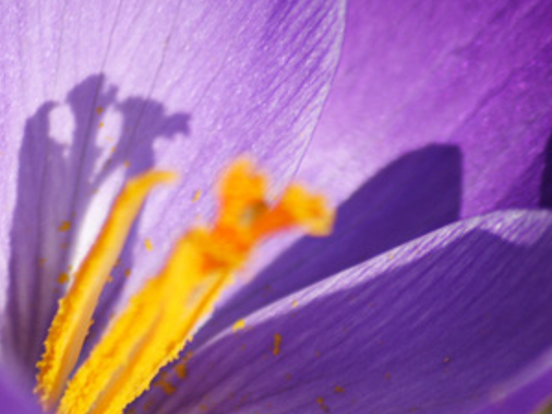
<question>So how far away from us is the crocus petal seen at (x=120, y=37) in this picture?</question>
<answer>12.2 centimeters</answer>
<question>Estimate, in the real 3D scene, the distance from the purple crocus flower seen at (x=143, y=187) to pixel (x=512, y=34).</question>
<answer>2.4 centimeters</answer>
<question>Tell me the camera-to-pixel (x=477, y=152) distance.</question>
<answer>12.2 centimeters</answer>
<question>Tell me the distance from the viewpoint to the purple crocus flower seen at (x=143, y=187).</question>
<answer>11.6 centimeters</answer>
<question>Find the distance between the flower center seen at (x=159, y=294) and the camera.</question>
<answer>11.5 centimeters</answer>
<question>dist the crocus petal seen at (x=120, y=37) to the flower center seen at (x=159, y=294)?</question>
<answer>1.6 centimeters</answer>
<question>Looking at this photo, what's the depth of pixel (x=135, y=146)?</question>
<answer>12.4 centimeters</answer>
